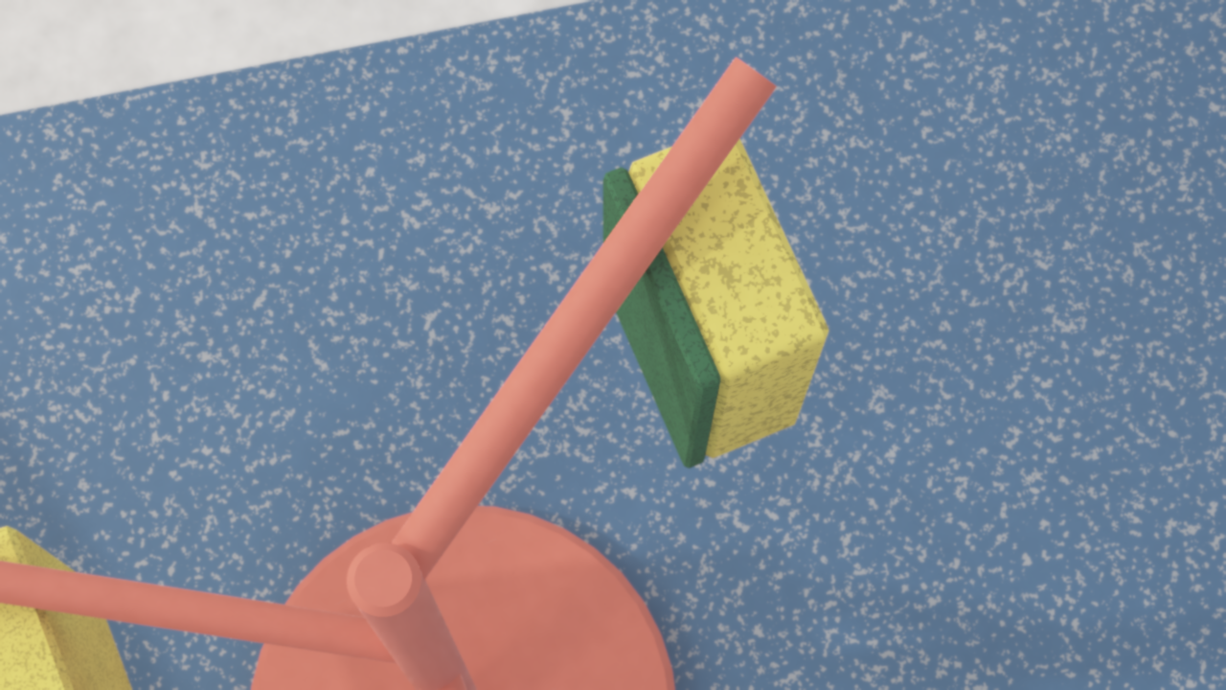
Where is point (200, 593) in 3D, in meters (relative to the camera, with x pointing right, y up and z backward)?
(-0.114, -0.069, -0.617)

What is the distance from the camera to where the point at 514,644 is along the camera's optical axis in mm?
808

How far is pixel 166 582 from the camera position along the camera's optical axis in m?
0.83

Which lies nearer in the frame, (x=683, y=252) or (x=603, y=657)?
(x=683, y=252)

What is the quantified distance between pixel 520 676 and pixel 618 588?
0.05 metres

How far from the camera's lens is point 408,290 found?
0.86m

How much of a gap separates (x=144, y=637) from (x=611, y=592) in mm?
174

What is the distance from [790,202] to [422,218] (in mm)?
144

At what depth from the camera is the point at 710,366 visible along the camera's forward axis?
1.682ft

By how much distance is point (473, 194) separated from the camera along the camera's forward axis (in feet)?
2.85

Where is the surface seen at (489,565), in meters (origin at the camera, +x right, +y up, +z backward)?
(-0.045, -0.081, -0.815)

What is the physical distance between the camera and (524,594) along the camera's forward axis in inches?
31.99

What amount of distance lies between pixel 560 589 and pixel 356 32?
801mm

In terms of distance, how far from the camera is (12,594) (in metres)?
0.61

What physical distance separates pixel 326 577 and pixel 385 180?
16.0 cm

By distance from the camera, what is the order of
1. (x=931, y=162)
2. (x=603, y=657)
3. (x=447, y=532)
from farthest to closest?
(x=931, y=162)
(x=603, y=657)
(x=447, y=532)

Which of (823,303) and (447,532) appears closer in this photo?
(447,532)

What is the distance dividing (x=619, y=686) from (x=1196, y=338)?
0.854ft

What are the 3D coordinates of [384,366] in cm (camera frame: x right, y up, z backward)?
(-8.7, -0.8, -85.0)

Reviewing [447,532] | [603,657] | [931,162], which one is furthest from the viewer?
[931,162]

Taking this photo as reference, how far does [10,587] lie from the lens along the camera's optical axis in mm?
607

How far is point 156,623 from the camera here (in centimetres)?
61.3
